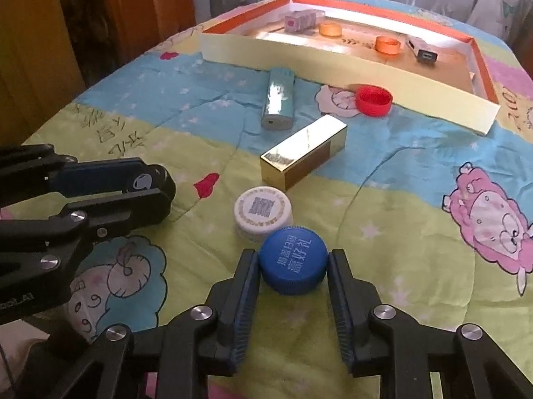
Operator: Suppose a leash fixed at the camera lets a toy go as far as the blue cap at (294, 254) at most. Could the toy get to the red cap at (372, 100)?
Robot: no
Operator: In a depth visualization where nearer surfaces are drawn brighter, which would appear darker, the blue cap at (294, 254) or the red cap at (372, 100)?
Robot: the red cap
